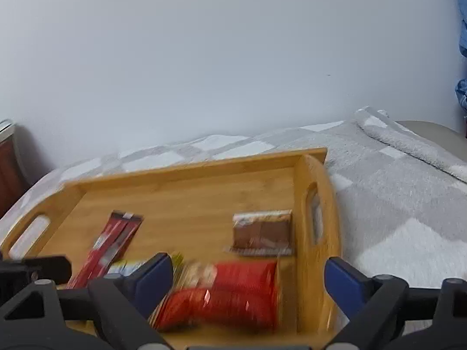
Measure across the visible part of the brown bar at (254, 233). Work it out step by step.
Physical span ≈ 5.2 cm
Edge pixels: (232, 233), (292, 233)
Span in the image = 292 − 232 = 60 px
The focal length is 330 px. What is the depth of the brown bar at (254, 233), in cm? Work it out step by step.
Distance from the camera = focal length × physical span ÷ span in the image = 330 × 5.2 ÷ 60 = 28.6 cm
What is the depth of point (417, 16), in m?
0.453
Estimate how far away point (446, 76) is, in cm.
50.2
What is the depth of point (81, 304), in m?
0.078
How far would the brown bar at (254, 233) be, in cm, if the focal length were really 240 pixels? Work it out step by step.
Distance from the camera = focal length × physical span ÷ span in the image = 240 × 5.2 ÷ 60 = 20.8 cm
